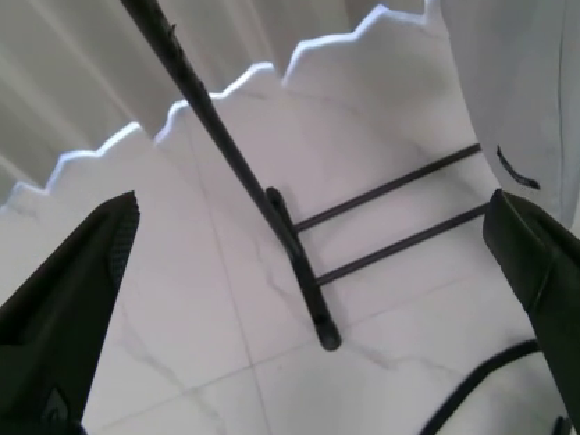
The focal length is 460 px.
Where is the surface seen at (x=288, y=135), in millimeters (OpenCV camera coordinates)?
(-5, -218, 1199)

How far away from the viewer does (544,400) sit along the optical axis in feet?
2.442

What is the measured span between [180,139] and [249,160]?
0.250m

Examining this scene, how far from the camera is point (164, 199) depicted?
120.1 cm

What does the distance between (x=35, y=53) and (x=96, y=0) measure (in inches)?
7.96

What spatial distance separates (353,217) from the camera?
1.022m

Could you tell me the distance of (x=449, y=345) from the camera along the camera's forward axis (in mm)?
829

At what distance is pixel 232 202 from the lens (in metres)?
1.137

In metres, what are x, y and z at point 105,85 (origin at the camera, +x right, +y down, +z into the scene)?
(-0.479, -0.342, 1.145)

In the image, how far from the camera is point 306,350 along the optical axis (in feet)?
2.932

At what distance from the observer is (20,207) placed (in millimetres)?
1321

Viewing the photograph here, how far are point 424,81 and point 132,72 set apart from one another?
75.7 cm

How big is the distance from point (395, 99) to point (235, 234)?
532 millimetres

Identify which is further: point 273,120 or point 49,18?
point 273,120

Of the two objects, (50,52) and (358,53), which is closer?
(50,52)

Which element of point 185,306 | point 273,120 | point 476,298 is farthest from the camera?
point 273,120

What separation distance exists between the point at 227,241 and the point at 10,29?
69.0 cm

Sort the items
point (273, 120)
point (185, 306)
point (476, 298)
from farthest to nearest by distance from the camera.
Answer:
point (273, 120) → point (185, 306) → point (476, 298)

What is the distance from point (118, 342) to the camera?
1.014m

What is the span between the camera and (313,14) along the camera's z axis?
124.0cm

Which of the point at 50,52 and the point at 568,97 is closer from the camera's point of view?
the point at 568,97

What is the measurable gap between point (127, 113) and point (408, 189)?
774 mm

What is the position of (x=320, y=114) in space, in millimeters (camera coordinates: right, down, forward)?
(80, -275, 1208)
